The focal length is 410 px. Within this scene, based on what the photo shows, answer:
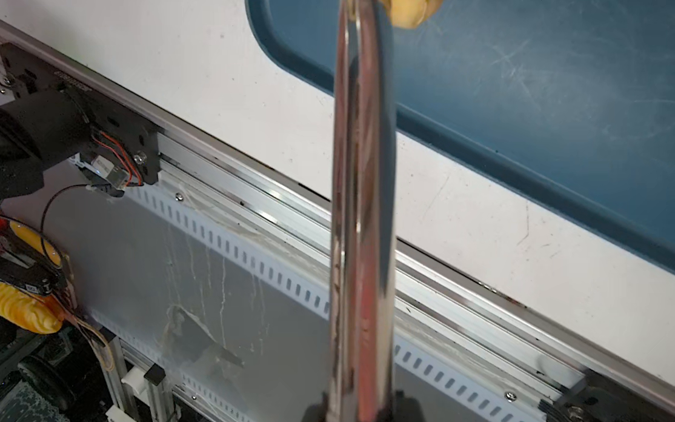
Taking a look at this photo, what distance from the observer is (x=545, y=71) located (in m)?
0.201

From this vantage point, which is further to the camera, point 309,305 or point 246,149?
point 309,305

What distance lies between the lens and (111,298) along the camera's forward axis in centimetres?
66.2

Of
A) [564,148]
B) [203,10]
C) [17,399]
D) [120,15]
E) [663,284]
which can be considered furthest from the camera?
[17,399]

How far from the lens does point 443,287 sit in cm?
32.4

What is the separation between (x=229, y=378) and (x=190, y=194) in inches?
12.26

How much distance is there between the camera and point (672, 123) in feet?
0.612

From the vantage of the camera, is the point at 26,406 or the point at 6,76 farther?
the point at 26,406

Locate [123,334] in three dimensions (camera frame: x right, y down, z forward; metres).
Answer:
(-0.363, 0.195, 0.723)

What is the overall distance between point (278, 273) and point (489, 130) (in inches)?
10.03

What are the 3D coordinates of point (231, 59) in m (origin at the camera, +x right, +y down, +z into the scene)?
(-0.078, -0.105, 0.303)

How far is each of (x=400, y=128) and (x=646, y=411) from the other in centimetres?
26.1

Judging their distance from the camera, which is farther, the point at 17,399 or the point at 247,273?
the point at 17,399

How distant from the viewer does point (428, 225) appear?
297 mm

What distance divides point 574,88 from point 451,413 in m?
0.315

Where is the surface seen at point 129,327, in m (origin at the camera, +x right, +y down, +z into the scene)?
(-0.338, 0.176, 0.692)

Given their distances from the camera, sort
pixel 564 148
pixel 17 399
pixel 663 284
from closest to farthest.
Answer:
pixel 564 148 → pixel 663 284 → pixel 17 399

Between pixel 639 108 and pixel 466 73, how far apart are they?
0.085 metres

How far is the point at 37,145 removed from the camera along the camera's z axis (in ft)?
1.235

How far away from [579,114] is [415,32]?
96mm

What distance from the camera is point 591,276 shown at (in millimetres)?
256

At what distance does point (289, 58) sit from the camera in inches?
10.53

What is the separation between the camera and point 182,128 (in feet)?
1.211
